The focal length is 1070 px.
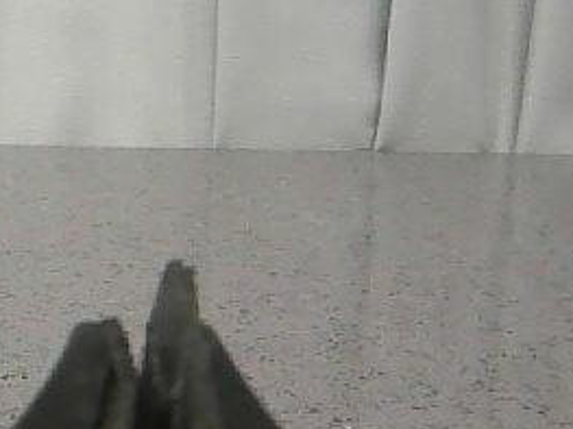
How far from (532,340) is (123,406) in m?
0.384

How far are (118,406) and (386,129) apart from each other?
0.687 meters

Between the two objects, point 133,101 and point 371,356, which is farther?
point 133,101

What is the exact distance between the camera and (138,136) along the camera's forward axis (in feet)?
2.484

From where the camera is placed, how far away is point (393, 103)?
773 mm

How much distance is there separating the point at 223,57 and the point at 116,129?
92 millimetres

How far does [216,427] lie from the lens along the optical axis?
95mm

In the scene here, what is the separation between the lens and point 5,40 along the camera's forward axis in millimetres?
721

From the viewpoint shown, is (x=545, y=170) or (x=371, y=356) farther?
(x=545, y=170)

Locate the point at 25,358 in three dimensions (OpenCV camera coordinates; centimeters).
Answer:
(-10.3, 5.7, 41.6)

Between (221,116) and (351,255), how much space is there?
0.232 metres

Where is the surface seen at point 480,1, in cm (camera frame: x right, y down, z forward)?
(13.4, -14.9, 76.0)

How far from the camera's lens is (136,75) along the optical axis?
29.19 inches

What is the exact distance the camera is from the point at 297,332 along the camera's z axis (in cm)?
45.9

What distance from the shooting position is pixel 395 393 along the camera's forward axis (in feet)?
1.349

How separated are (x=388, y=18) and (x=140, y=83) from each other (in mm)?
180

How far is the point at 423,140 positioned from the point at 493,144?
0.171ft

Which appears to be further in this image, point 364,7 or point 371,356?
point 364,7

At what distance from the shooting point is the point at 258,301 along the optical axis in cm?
49.2

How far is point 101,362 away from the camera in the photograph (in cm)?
10.8

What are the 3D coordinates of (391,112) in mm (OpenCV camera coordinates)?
(74, -73, 776)
